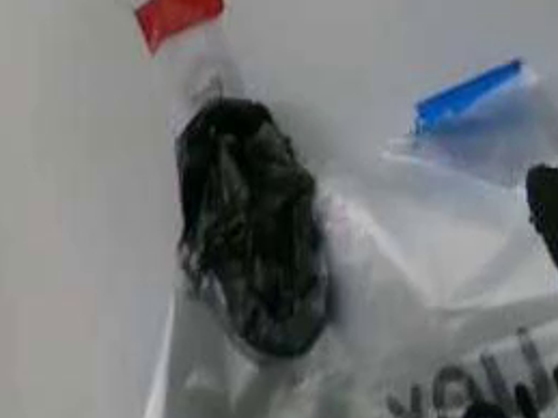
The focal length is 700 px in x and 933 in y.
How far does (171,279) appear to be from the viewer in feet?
1.504

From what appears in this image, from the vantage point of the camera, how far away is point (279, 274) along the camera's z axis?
1.294ft

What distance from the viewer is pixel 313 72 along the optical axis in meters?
0.414

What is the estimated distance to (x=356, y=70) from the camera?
0.406 meters

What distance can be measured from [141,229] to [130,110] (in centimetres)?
6.0

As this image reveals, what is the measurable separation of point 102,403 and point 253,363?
0.139 meters

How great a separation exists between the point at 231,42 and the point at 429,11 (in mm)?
115

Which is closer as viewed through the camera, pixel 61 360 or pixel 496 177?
pixel 496 177

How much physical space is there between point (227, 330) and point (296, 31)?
0.137 meters

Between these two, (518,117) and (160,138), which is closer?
(518,117)

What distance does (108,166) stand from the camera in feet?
1.529

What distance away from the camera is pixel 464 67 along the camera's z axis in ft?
1.277

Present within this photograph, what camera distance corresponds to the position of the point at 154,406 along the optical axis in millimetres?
410

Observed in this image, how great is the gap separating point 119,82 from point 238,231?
12.1 centimetres

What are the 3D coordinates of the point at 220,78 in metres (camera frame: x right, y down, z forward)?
(-0.037, -0.061, 0.432)

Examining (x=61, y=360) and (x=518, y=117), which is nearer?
(x=518, y=117)

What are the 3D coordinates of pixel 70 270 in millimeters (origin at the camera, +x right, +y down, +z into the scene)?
(-149, 33, 485)

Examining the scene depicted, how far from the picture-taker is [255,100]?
428 mm

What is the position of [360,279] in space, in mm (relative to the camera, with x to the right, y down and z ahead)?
(41, 27, 386)

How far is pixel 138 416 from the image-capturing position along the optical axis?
1.567 feet

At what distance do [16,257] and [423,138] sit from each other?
0.978 ft
